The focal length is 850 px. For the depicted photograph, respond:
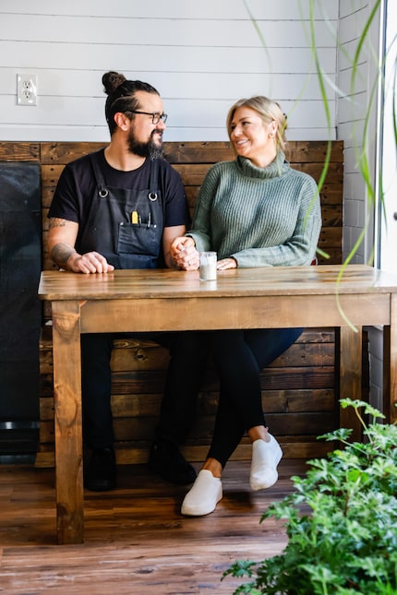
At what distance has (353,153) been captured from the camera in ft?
12.3

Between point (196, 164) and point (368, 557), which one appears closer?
point (368, 557)

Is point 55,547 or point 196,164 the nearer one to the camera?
point 55,547

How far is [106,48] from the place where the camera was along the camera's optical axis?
3705 mm

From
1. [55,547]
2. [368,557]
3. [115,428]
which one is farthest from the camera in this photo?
[115,428]

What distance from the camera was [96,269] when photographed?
2.88 metres

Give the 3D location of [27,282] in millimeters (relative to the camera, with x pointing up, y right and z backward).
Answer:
(65, -750, -3730)

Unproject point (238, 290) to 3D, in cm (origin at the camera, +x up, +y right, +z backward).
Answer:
(2, 12, -246)

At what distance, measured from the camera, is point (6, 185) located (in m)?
3.70

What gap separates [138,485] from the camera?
9.87 ft

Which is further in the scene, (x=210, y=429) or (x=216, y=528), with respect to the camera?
(x=210, y=429)

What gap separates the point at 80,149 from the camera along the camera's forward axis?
3.68 meters

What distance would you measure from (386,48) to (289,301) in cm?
130

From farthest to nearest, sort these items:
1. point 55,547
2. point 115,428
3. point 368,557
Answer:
point 115,428 > point 55,547 > point 368,557

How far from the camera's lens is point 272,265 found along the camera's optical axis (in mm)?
3088

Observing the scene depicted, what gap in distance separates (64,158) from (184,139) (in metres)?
0.54

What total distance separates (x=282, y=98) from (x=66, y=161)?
1.01 meters

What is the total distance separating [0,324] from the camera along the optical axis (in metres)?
3.72

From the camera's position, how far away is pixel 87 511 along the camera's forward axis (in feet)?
9.10

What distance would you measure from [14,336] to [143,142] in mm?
1078

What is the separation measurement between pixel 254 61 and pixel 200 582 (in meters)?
2.40

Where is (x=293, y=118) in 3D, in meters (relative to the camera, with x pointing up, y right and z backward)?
(0.81, 0.43, -3.85)

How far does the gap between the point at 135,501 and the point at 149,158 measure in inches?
51.2
